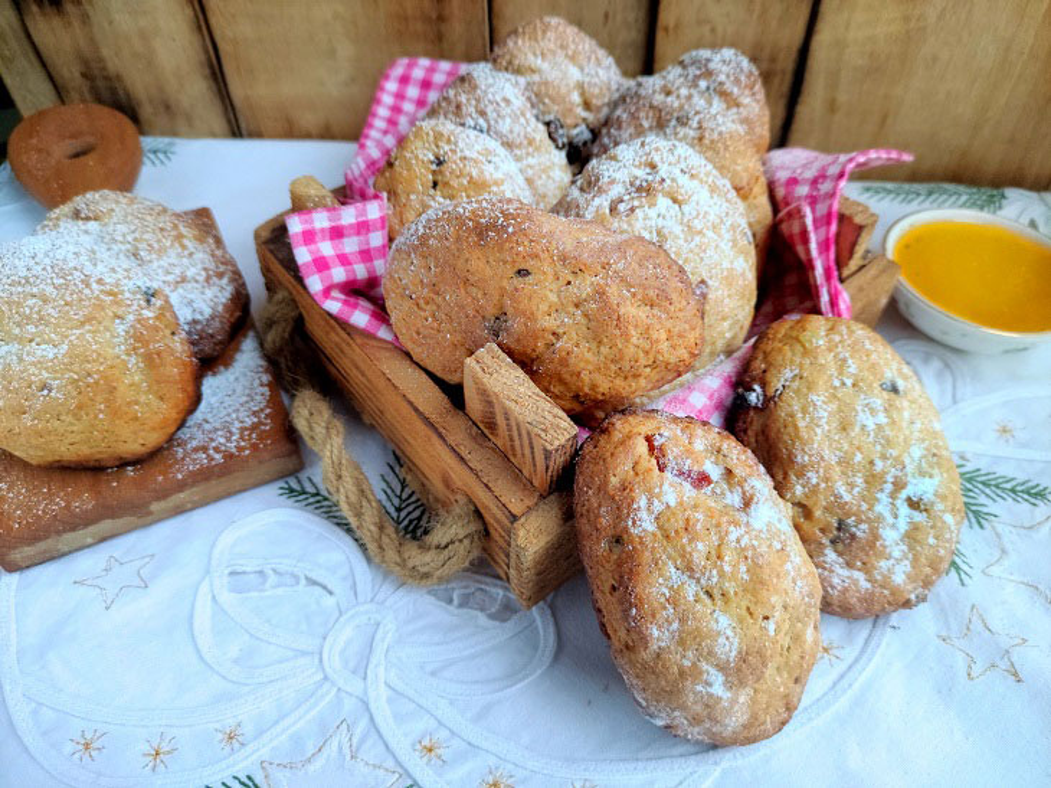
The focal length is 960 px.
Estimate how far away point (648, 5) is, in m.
0.45
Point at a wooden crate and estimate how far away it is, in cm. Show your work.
Location: (462, 440)
Opposite edges: (376, 427), (877, 319)
Span in the image = √((877 - 376)² + (427 - 319)²) = 513 px
Physical span ≈ 16.5 cm
Distance from the camera = focal length · physical span / span in the image = 960 · 16.5 / 513 = 30.9 cm
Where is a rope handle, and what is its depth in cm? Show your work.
Location: (346, 470)
Opposite edges: (259, 320), (447, 579)
Span in the image = √((447 - 259)² + (579 - 320)²) = 320 px
Physical span ≈ 10.7 cm
Distance from the camera = focal length · physical span / span in the image = 960 · 10.7 / 320 = 32.1 cm
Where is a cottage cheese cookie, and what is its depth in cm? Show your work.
Location: (694, 575)
Opposite edges: (631, 411), (758, 739)
Span in the image = √((758 - 631)² + (739 - 411)²) = 352 px
Physical span ≈ 9.8 cm
Distance from the camera = focal length · physical span / span in the image = 960 · 9.8 / 352 = 26.7 cm
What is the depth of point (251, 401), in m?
0.35
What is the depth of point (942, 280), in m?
0.41
